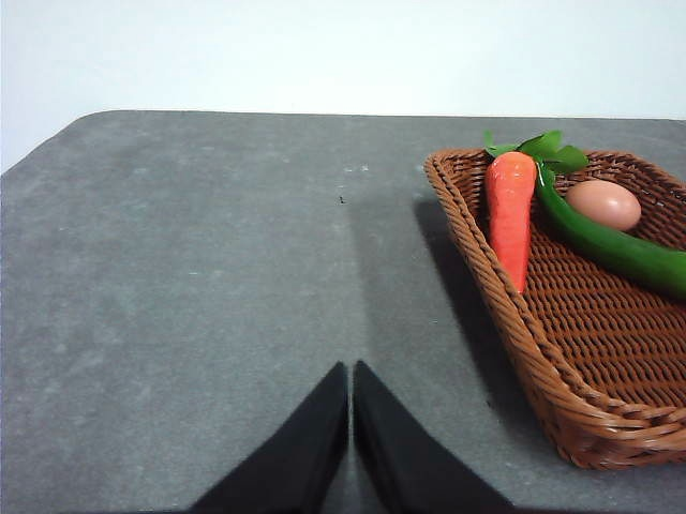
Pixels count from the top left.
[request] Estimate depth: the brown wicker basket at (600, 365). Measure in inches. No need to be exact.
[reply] 11 inches, roughly.
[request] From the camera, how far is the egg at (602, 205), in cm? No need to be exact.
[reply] Around 39 centimetres.
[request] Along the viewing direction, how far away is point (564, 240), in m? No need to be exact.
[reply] 0.38 metres, roughly.
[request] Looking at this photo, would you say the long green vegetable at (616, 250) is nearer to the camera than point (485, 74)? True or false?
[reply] True.
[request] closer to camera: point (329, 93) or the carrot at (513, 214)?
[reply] The carrot at (513, 214) sits closer.
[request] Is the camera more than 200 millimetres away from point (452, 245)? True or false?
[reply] True.
